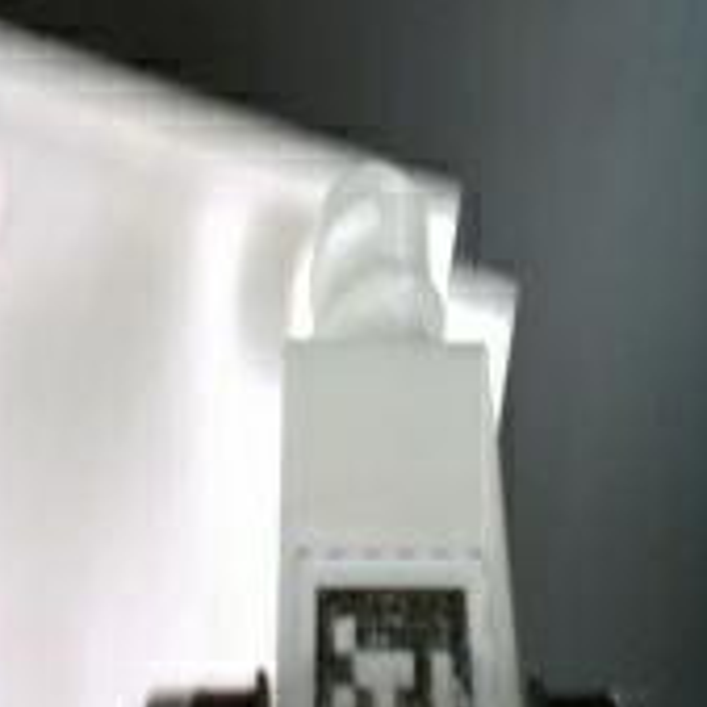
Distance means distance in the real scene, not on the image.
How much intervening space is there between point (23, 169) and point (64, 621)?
0.08 metres

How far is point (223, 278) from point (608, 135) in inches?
5.01

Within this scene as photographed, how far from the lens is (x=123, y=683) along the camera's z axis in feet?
0.71

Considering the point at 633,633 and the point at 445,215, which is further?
the point at 633,633

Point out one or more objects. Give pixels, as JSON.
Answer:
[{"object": "held leg", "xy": [403, 554]}]

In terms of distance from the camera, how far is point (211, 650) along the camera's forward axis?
0.722ft

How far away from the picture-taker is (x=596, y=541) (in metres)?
0.24

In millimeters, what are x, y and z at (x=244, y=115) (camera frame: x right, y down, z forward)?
(-33, -41, 201)

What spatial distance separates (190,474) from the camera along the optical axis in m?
0.21

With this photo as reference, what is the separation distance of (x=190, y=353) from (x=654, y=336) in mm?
156

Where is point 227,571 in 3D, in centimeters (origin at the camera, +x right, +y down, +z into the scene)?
(-4.1, 4.0, 21.7)

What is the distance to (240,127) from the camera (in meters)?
0.20

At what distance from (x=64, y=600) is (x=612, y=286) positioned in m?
0.19

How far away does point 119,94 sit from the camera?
0.20m

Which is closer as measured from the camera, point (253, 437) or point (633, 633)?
point (253, 437)

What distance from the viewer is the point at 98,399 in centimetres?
20.4

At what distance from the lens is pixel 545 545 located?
9.22 inches
